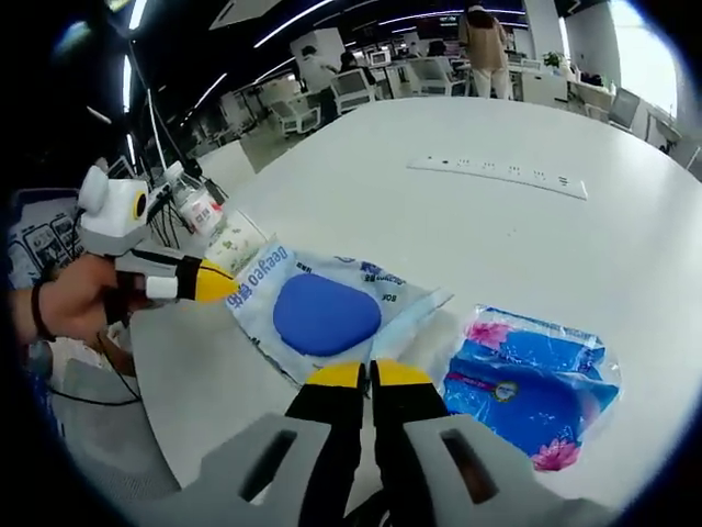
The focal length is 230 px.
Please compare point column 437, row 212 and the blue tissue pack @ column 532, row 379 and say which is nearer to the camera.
The blue tissue pack @ column 532, row 379.
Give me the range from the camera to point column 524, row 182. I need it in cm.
Around 25.1 cm.
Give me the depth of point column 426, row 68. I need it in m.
Around 1.840 m.
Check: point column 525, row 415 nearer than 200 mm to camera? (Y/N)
Y.
